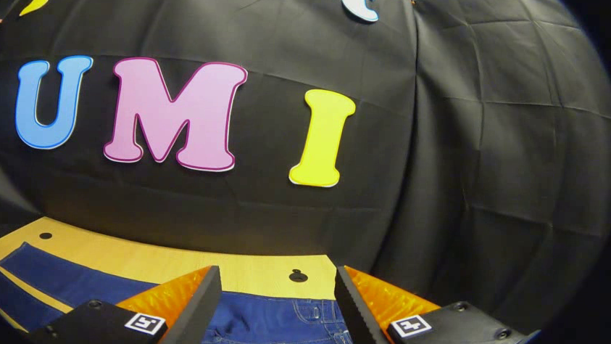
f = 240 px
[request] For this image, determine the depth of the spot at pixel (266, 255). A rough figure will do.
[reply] roughly 692 millimetres
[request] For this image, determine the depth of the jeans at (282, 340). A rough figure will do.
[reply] roughly 322 millimetres
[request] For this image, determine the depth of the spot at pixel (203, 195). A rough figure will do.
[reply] roughly 560 millimetres
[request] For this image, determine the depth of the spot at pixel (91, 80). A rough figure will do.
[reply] roughly 368 millimetres
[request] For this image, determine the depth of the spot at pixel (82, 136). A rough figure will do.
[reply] roughly 394 millimetres
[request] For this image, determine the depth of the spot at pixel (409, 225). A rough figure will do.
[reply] roughly 774 millimetres
